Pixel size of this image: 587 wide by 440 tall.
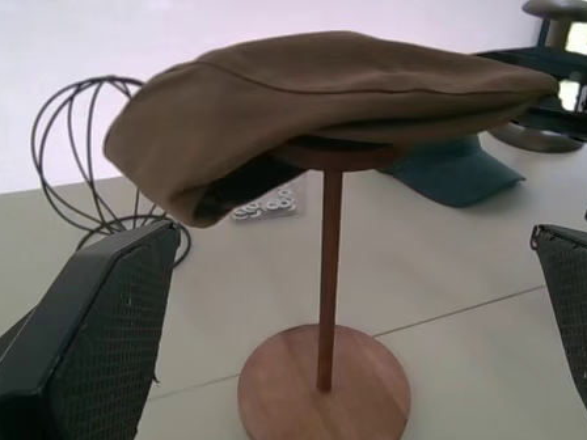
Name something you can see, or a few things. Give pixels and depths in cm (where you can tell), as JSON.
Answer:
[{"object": "hat stand", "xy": [326, 401], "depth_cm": 40.8}, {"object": "wire globe stand", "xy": [87, 155]}, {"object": "cap", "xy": [324, 101]}]

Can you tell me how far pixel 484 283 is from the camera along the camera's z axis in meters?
0.534

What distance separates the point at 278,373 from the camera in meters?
0.429

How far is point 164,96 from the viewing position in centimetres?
26.7

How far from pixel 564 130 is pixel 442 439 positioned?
0.812ft

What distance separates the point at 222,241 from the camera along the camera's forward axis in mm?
596

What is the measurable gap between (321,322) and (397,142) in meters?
0.184

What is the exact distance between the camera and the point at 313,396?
412mm

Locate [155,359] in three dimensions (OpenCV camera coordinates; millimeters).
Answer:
(-24, 25, 93)

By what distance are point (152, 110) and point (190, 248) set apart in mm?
329

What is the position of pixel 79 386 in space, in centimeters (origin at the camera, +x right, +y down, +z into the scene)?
(-2.6, 2.0, 6.4)

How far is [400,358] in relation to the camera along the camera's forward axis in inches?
17.88

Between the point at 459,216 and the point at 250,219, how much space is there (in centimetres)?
25.9

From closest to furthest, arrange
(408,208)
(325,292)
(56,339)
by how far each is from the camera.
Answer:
(56,339), (325,292), (408,208)

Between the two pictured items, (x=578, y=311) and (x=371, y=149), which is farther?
(x=371, y=149)

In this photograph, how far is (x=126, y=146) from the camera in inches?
11.08

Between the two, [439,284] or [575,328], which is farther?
[439,284]

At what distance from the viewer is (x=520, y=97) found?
0.226 metres
